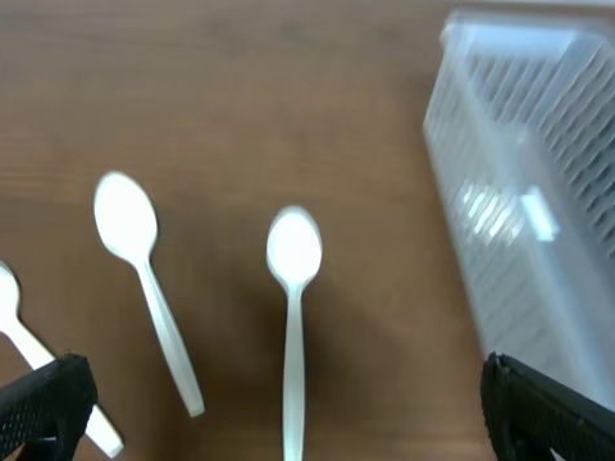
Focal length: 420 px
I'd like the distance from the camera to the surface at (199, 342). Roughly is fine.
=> About 24 cm.
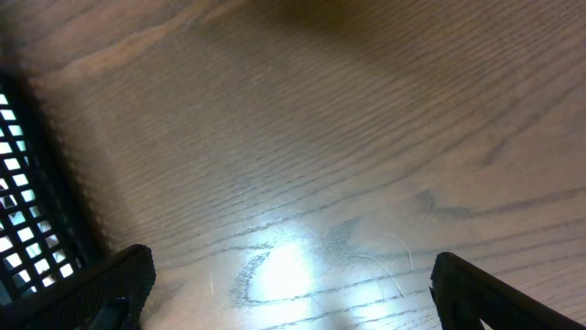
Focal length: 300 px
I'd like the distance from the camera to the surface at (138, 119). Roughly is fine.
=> About 24 cm.
